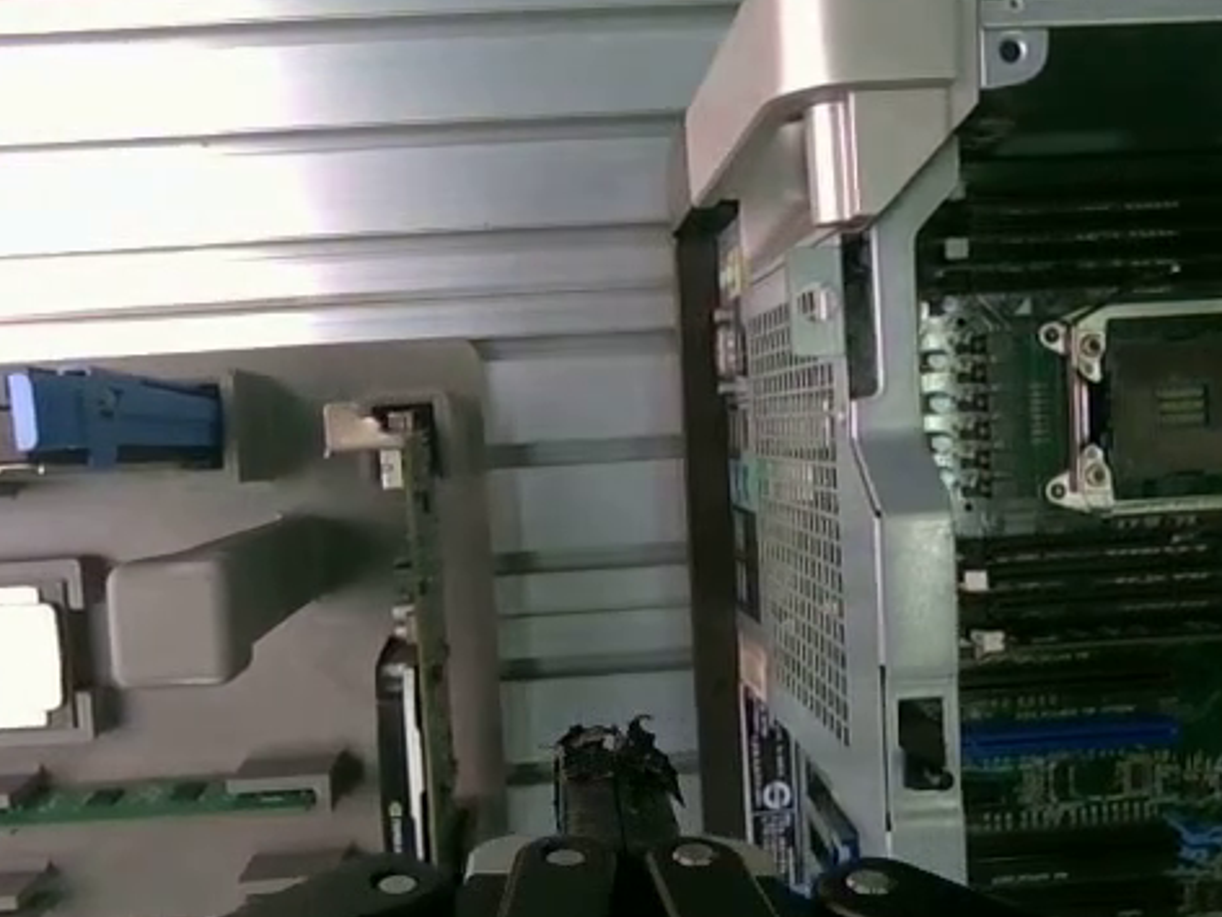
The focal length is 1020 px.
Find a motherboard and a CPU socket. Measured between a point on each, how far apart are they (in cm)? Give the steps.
Motherboard: pixel (1155, 335), depth ≈ 36.3 cm
CPU socket: pixel (1179, 387), depth ≈ 36.4 cm
Gap across the image ≈ 2.1 cm
Depth gap = 36.4 − 36.3 = 0.1 cm
Total distance = √(gap across the image² + depth gap²) = √(2.1² + 0.1²) = 2.1 cm
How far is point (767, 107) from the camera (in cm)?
22.5
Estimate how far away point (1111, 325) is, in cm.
36.3
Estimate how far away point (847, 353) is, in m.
0.228
